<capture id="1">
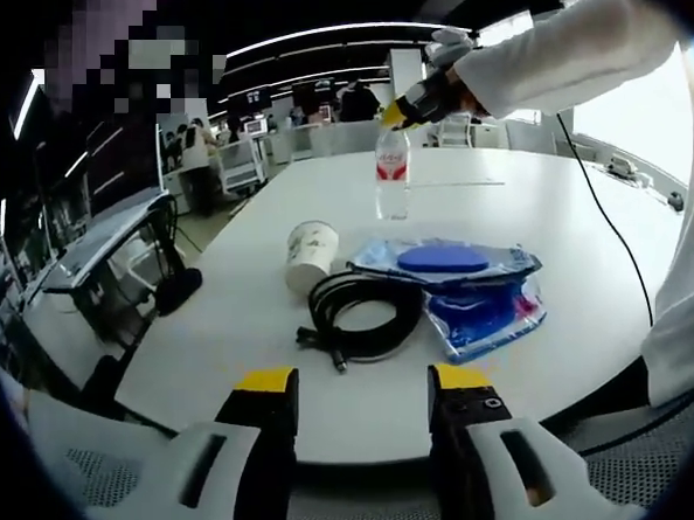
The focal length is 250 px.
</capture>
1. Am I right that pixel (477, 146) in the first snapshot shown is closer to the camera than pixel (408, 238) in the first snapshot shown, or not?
No
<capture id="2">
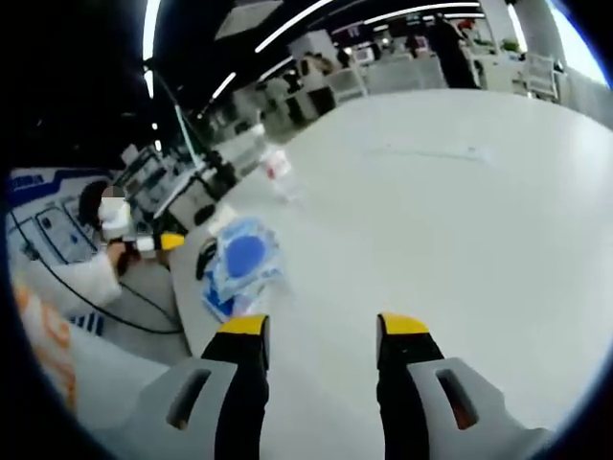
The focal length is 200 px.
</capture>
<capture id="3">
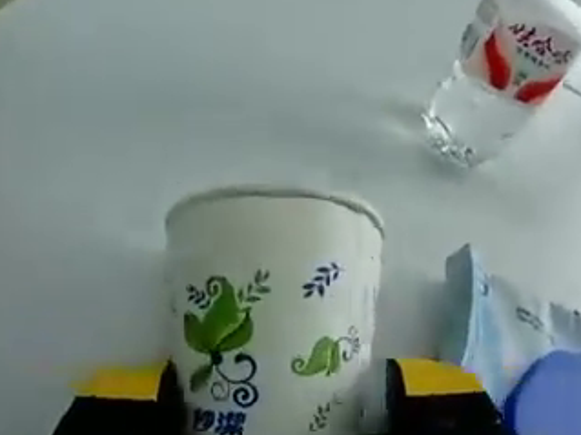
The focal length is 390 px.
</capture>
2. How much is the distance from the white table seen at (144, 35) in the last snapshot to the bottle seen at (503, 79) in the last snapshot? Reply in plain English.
0.221m or so.
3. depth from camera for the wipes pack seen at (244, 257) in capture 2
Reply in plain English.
Approximately 0.320m.
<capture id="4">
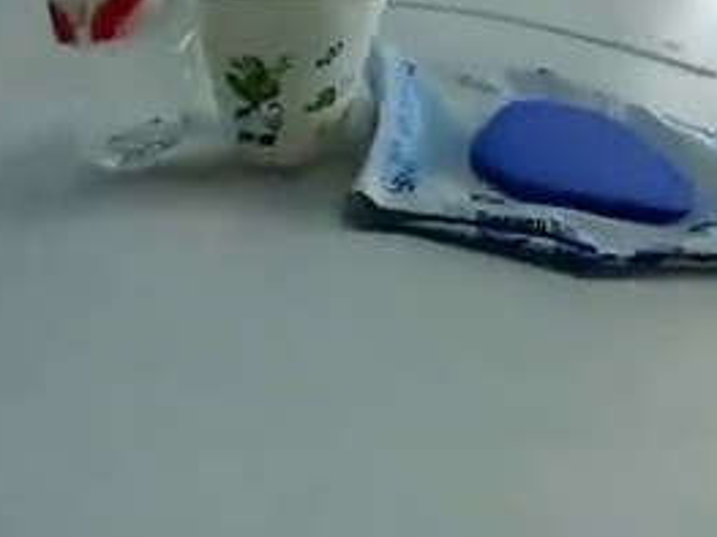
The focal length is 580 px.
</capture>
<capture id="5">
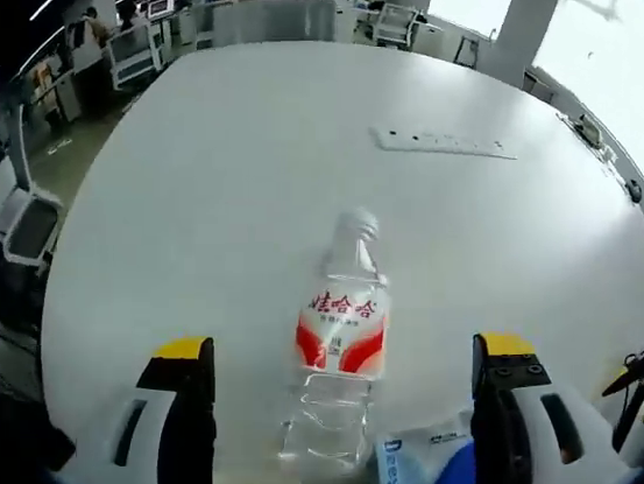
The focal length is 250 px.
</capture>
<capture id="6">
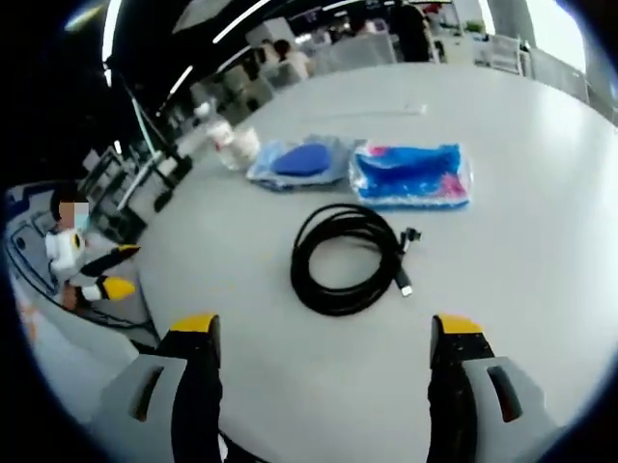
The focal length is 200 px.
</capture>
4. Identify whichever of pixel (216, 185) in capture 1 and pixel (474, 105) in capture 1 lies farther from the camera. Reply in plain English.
Probably pixel (216, 185) in capture 1.
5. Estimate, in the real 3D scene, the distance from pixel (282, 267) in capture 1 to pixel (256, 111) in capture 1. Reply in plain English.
It comes to 3.426m.
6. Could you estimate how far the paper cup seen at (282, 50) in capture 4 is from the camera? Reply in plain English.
0.192m or so.
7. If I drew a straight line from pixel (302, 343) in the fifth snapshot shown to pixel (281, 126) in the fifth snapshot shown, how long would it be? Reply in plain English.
Roughly 0.270m.
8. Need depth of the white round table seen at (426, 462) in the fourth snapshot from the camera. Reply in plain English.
0.157m.
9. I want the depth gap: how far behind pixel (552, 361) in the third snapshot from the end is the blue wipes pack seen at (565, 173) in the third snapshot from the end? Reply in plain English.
It's 0.052m deeper.
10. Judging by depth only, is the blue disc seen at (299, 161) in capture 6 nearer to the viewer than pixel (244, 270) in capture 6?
No
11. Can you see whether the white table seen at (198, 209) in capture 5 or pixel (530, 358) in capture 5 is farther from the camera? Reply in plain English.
The white table seen at (198, 209) in capture 5.
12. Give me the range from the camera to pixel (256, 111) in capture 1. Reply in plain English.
I'd say 2.827m.
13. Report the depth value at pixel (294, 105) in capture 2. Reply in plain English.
3.606m from the camera.
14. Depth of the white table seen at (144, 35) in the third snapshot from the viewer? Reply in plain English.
It's roughly 0.225m from the lens.
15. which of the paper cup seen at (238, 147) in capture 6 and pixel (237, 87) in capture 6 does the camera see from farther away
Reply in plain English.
Pixel (237, 87) in capture 6 is deeper.
